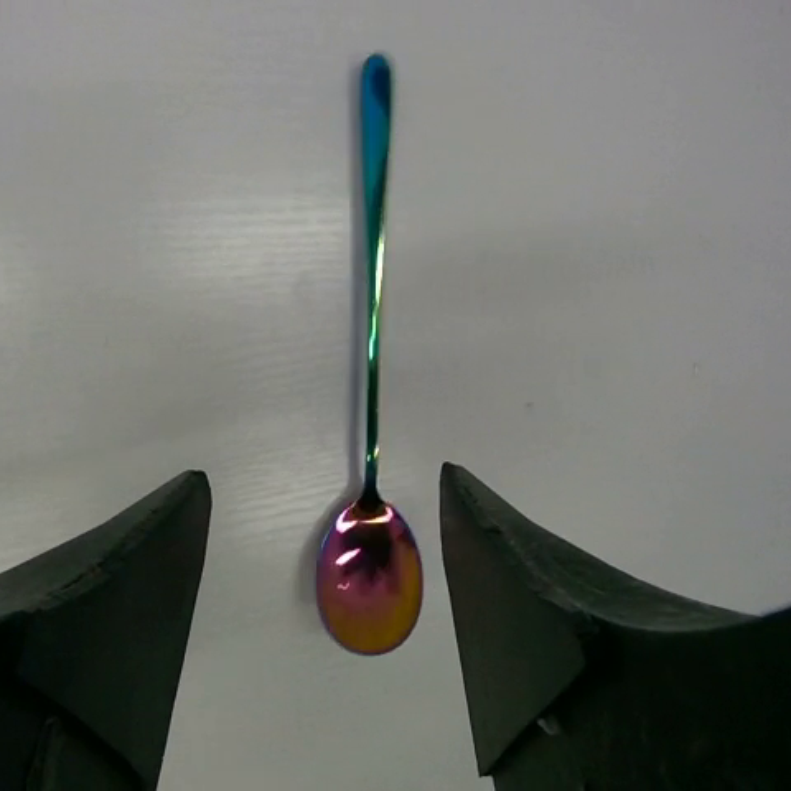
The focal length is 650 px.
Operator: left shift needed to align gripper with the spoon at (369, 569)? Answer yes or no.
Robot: no
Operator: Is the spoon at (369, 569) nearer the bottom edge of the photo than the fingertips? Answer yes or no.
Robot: Yes.
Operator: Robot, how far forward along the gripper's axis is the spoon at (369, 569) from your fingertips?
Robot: Estimated 0.026 m.
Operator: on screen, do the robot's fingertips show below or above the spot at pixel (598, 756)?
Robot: In the 2D image, the robot's fingertips are above the spot at pixel (598, 756).
